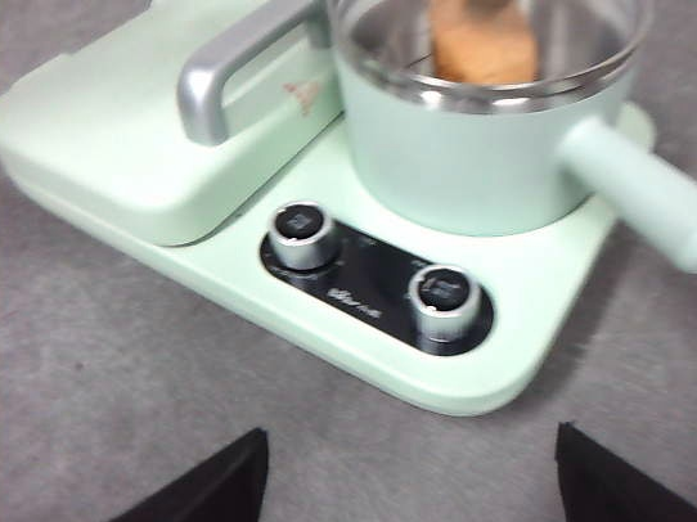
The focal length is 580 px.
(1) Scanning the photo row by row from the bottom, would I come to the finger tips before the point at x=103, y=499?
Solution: No.
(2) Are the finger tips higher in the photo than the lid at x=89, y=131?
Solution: No.
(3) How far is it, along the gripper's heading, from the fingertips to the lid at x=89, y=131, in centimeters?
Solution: I'd say 23.3 cm.
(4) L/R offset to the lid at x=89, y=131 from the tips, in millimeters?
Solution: Best guess: 178 mm left.
